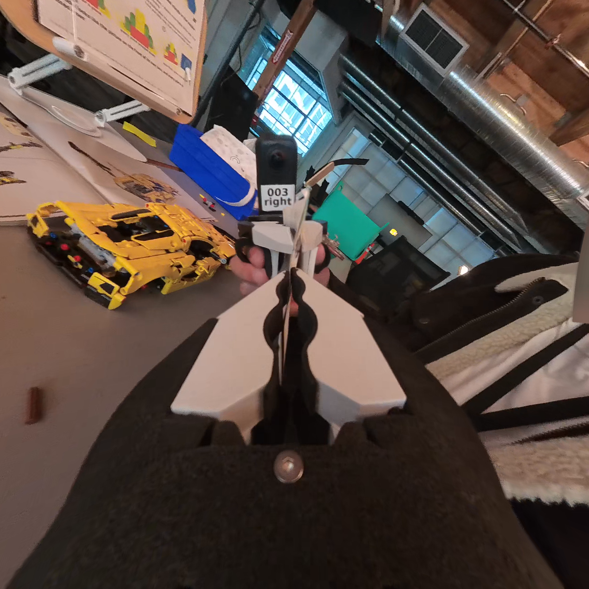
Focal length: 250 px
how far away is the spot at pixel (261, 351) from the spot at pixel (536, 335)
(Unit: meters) My estimate is 0.356 m.
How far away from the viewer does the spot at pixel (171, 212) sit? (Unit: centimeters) Looks like 32.7 cm.
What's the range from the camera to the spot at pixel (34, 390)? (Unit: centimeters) Estimated at 16.5 cm.
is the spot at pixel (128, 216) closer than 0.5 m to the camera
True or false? true
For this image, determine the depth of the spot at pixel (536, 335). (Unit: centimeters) I'd estimate 28.5 cm.
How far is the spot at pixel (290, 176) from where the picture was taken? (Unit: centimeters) Estimated at 27.6 cm.
